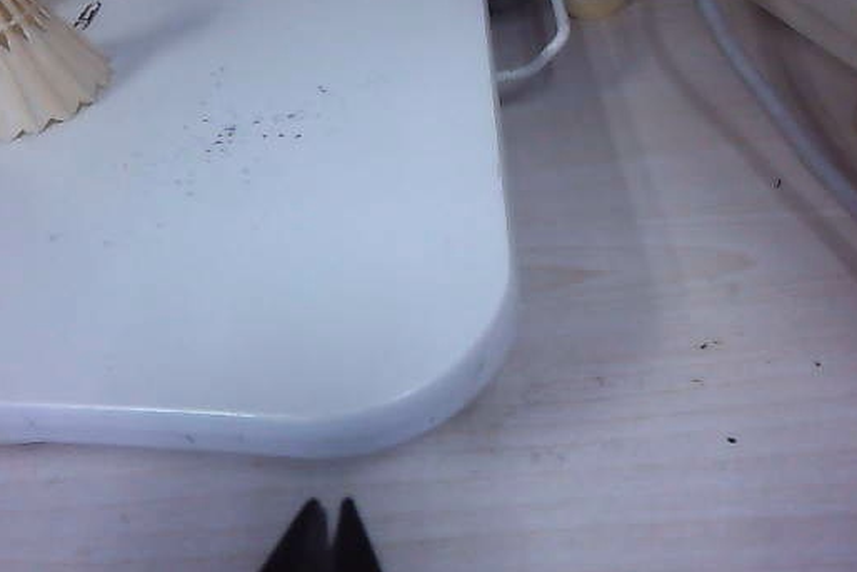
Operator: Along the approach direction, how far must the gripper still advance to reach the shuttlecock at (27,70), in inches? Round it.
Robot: The shuttlecock at (27,70) is 8 in ahead.
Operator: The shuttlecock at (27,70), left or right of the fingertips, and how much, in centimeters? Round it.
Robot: 14 cm to the left, roughly.
